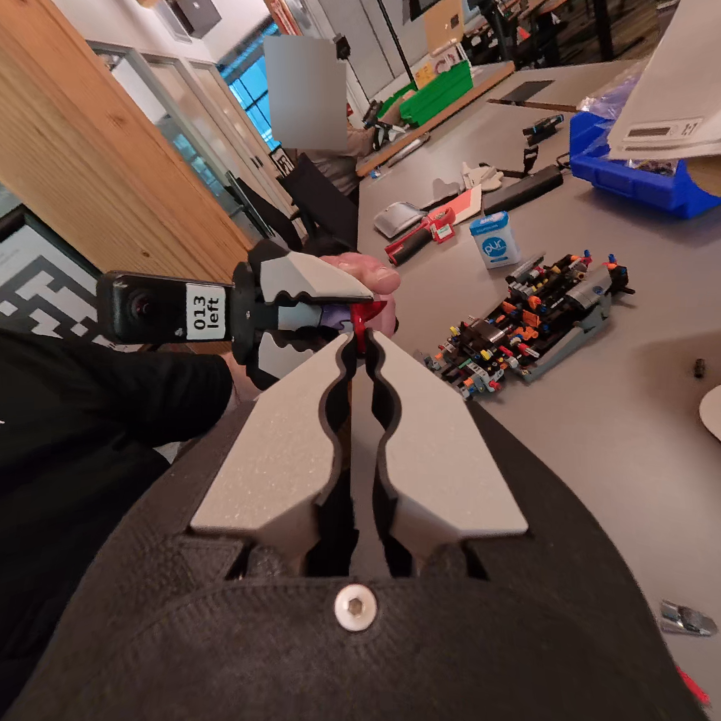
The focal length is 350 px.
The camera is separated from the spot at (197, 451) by 7.8 centimeters.
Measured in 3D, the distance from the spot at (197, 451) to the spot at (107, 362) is 38.3 centimeters.
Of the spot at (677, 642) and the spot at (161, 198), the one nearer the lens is the spot at (677, 642).
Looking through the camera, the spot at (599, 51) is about 351.8 centimeters away.
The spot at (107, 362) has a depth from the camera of 37.8 centimeters.
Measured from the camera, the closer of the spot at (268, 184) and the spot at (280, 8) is the spot at (280, 8).
